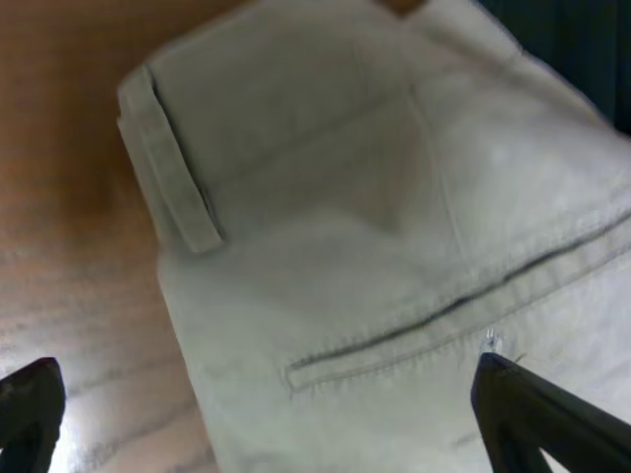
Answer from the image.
To get the dark blue garment at (611, 44) to the horizontal middle of the wrist-camera image, which way does it need to be moved sideways?
Left.
Which side of the image would the cloth at (406, 202) move toward on its way to the dark blue garment at (611, 44), the left or the right?
Right.
down or up in the image to keep the gripper away from the cloth at (406, 202)?
Down.
To get to the dark blue garment at (611, 44), does the cloth at (406, 202) need to travel up or down in the frame?
Up.
